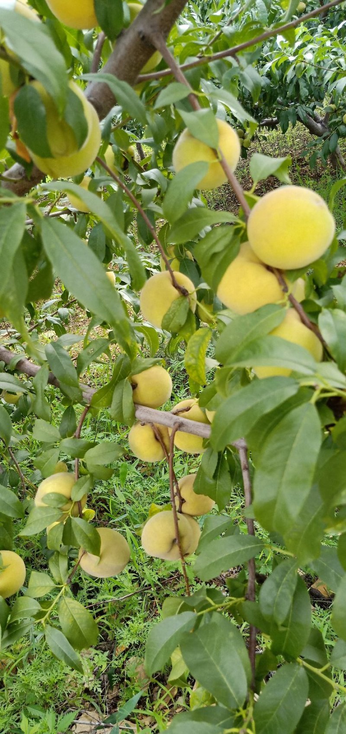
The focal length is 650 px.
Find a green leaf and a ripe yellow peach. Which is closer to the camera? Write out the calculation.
Green leaf: at (85, 276), depth ≈ 43.1 cm
Ripe yellow peach: at (67, 139), depth ≈ 50.6 cm
Comparison: 43.1 < 50.6
Closer to the camera: green leaf
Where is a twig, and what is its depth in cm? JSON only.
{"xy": [251, 561], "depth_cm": 69.9}
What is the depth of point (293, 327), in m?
0.491
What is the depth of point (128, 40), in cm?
58.5
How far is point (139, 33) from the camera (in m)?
0.575
